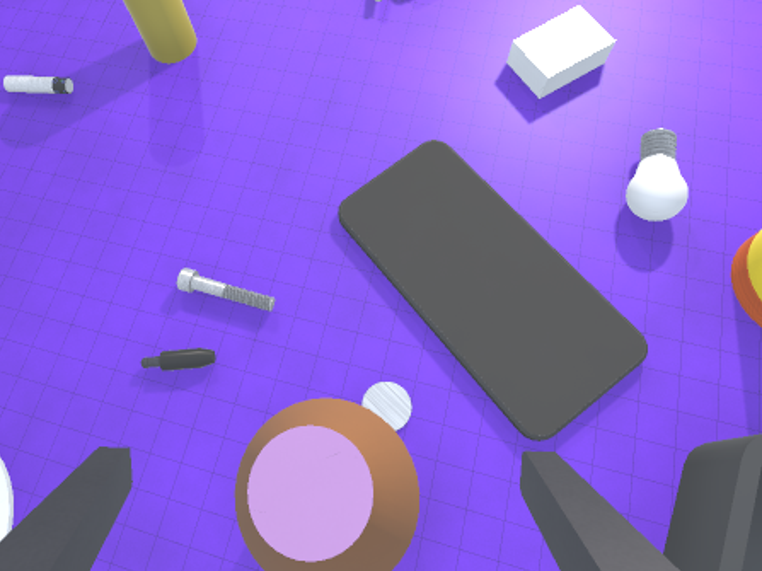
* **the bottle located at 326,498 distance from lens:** 141 mm.
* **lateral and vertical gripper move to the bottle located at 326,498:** 1 mm right, 20 mm down.
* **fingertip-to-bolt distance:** 207 mm.
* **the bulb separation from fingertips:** 260 mm.
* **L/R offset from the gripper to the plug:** 73 mm left.
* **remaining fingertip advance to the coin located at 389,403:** 167 mm.
